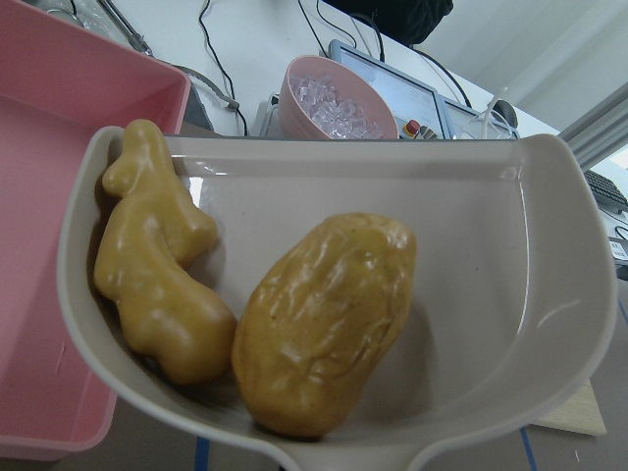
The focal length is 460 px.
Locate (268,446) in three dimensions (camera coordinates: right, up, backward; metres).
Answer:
(-0.015, -0.070, -0.152)

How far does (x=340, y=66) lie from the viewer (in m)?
0.72

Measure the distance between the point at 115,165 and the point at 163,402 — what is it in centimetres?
11.0

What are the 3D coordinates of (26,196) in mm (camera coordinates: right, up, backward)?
(-242, 34, -384)

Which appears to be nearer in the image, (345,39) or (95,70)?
(95,70)

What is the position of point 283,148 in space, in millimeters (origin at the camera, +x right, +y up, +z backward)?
(-17, 48, -248)

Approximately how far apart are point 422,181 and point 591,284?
0.317ft

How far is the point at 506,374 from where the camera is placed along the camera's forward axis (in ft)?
0.69

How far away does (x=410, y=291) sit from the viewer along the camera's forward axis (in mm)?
184

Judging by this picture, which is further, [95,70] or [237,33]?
[237,33]

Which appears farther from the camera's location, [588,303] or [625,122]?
[625,122]

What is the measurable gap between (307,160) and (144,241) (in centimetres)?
10.0

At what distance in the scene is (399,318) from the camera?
17.9 centimetres

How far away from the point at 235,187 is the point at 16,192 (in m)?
0.25

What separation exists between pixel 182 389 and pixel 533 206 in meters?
0.20

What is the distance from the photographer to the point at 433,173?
0.835ft

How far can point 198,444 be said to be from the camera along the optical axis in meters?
0.35

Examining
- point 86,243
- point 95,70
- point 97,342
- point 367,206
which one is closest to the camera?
point 97,342

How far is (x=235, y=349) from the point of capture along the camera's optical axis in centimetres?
17.9

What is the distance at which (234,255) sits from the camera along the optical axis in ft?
0.76

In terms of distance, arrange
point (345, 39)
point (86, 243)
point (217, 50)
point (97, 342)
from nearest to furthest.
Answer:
point (97, 342), point (86, 243), point (217, 50), point (345, 39)

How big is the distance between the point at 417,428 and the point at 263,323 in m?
0.08

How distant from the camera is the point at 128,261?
18.4 centimetres
